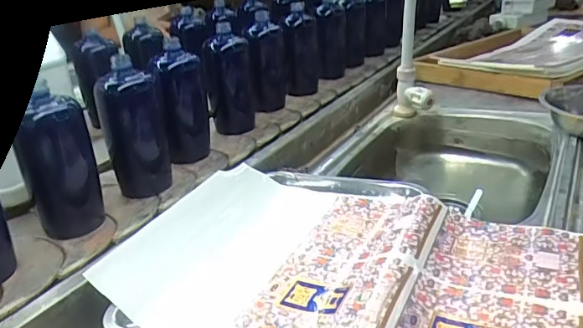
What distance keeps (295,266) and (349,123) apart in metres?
0.552

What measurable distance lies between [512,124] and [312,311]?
24.89 inches

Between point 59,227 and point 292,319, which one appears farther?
point 59,227

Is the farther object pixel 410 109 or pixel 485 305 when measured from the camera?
pixel 410 109

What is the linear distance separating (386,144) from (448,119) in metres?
0.136

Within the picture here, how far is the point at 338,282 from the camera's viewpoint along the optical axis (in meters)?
0.509

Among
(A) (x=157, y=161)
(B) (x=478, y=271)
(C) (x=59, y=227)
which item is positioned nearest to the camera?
(B) (x=478, y=271)

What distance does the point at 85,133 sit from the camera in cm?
59.6

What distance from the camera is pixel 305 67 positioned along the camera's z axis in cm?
111.3

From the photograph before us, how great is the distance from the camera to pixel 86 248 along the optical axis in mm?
584

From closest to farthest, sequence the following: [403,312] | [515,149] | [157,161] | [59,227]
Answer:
[403,312] → [59,227] → [157,161] → [515,149]

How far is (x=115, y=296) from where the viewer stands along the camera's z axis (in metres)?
0.503

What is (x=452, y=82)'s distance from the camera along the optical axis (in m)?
1.184

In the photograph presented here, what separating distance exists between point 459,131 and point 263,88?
399mm

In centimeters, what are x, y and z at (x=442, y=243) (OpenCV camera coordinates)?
(16.6, 8.8, 54.2)

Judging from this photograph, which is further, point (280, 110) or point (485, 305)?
point (280, 110)

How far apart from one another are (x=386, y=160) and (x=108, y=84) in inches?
23.90

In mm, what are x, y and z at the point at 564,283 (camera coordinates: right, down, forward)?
(259, 113, 469)

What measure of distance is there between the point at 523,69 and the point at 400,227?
61.9 centimetres

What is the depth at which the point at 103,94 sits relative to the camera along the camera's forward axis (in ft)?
2.143

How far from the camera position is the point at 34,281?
0.532m

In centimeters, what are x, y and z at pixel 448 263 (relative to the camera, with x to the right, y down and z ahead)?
(16.4, 10.4, 51.6)

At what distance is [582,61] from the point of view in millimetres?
1049
